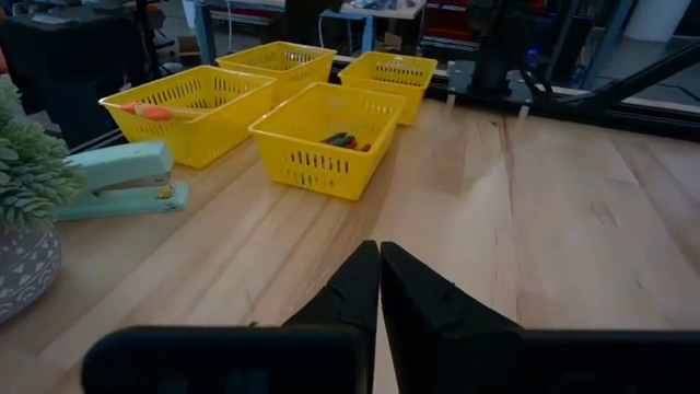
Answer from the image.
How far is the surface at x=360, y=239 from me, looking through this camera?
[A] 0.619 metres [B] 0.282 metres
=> B
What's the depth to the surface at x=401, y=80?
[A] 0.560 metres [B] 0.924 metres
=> A
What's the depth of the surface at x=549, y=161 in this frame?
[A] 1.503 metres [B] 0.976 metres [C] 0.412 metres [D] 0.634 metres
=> C
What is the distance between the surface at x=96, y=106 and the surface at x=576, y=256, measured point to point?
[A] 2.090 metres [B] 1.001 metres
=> A
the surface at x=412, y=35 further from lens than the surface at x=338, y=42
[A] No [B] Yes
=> B
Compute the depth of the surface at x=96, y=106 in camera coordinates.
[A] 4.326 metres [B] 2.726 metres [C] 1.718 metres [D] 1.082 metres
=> C
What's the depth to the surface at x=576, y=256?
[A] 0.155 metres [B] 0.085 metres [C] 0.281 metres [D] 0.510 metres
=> C
